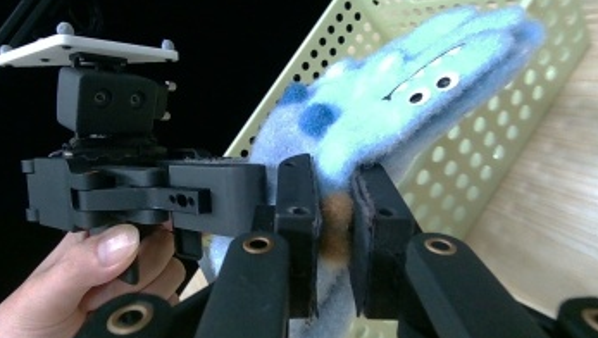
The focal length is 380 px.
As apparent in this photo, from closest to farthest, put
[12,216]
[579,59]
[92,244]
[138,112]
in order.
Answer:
[92,244], [138,112], [579,59], [12,216]

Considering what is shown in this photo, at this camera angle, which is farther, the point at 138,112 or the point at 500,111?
the point at 500,111

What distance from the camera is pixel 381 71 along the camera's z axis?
0.316ft

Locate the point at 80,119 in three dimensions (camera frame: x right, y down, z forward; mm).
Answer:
(-105, -24, 175)

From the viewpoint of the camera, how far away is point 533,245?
214mm

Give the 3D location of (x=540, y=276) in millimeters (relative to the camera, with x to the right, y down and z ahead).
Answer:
(129, 57, 204)

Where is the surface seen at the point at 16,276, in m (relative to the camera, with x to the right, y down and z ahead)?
(-0.698, 0.266, 0.908)

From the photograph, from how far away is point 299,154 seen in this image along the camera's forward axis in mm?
106

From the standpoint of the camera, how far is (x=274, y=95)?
36.2 centimetres

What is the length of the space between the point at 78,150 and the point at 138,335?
5.89 inches

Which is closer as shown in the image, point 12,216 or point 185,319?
point 185,319

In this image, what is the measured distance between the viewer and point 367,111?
93 mm

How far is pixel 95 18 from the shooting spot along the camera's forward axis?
783 millimetres

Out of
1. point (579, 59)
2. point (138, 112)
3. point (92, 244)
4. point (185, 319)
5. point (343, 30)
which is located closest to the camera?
point (185, 319)

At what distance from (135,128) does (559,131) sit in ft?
0.829

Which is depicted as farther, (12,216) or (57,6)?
(12,216)

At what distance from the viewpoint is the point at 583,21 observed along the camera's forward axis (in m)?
0.233

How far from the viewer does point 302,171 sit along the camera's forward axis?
9.2cm

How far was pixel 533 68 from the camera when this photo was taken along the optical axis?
22.1 centimetres

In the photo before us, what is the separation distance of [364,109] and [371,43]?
1.067ft

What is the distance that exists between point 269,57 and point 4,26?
568 mm

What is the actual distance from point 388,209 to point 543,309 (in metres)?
0.176

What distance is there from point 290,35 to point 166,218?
90.8cm
